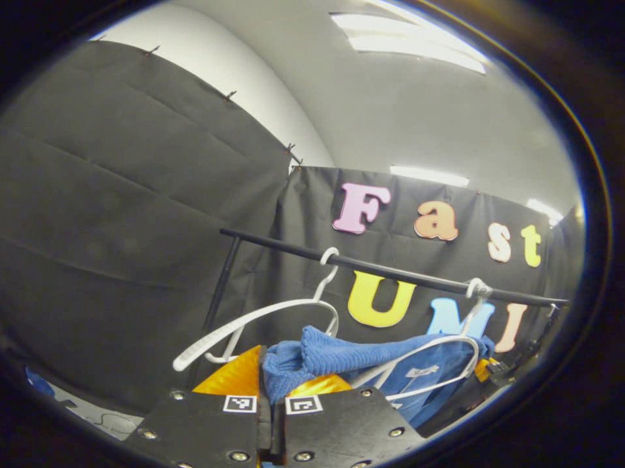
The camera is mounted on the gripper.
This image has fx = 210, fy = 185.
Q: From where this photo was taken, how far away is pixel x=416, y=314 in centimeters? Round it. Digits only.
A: 82
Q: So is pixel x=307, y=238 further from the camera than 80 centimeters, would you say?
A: yes
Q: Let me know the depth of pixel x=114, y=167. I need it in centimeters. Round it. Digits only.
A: 43
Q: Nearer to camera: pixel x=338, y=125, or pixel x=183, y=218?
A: pixel x=183, y=218
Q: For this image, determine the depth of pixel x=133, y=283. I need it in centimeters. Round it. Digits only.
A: 52
